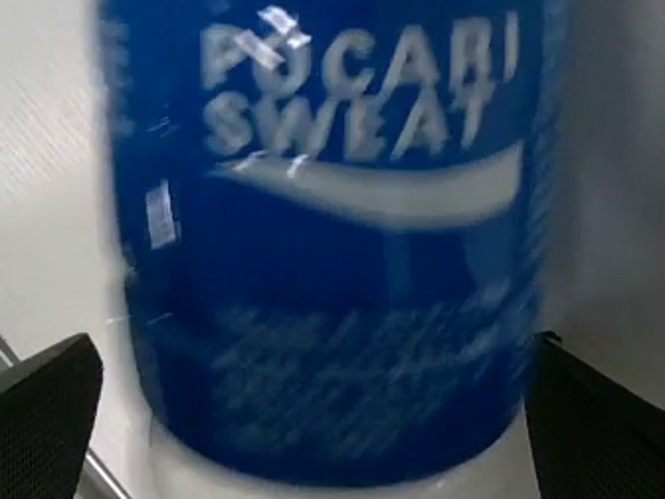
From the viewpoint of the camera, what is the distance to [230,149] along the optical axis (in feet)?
0.296

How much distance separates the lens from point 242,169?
0.298 feet

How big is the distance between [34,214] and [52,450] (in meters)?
0.109

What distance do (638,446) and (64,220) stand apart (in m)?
0.165

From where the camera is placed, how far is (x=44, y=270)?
228 mm

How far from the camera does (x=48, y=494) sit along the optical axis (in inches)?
4.92

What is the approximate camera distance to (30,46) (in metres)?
0.190

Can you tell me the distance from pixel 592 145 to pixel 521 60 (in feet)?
0.118

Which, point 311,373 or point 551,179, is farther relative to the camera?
point 551,179

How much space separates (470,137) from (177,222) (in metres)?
0.037

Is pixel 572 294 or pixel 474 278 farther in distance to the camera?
pixel 572 294

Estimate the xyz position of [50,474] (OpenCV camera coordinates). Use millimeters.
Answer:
(-46, 37, 126)

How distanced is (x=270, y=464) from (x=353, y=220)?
0.119ft

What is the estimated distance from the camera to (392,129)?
0.088 m

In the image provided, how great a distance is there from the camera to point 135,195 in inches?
3.91

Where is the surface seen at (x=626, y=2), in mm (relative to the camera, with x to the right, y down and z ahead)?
(43, -36, 113)

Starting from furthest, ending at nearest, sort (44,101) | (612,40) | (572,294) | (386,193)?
(44,101) → (572,294) → (612,40) → (386,193)

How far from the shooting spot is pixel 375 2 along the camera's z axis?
0.272 feet

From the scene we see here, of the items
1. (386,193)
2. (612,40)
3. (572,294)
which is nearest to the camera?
(386,193)

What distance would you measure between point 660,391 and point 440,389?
5.6 centimetres

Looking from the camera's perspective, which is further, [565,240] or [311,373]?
[565,240]

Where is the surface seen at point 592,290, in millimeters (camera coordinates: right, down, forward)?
(45, 7, 135)

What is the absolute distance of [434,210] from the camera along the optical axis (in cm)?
9.2
